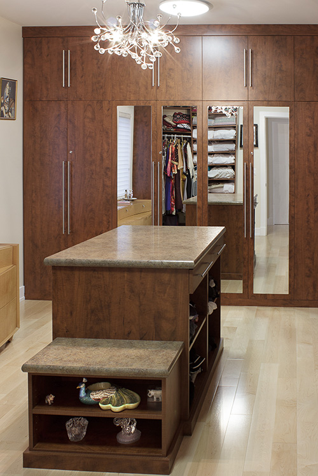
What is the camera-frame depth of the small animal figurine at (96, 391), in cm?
245.3
